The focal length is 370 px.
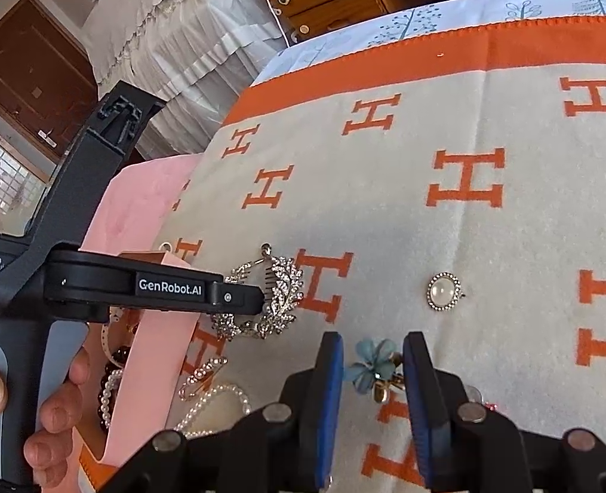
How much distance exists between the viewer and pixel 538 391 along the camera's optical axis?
0.12m

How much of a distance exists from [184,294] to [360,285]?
0.10 meters

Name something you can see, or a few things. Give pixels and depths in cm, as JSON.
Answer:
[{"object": "leaf hair comb", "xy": [274, 293], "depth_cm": 23.8}]

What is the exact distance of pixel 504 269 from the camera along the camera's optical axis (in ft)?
0.51

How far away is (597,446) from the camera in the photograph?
0.05 m

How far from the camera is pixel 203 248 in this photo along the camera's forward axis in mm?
327

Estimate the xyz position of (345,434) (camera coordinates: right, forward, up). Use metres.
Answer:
(0.018, 0.163, -0.093)

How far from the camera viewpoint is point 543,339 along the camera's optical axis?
0.420 ft

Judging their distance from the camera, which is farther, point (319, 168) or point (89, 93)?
point (89, 93)

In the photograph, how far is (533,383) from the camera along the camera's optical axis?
12.2 cm

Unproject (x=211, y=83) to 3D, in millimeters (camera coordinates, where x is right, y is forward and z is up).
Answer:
(-391, 1339, 641)

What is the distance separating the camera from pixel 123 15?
1345mm

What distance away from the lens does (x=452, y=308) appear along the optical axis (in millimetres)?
162

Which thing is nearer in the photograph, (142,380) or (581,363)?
(581,363)

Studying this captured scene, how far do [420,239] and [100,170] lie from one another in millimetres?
166

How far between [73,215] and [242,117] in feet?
1.10

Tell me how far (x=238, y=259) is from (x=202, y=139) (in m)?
1.54

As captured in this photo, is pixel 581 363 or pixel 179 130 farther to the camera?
pixel 179 130
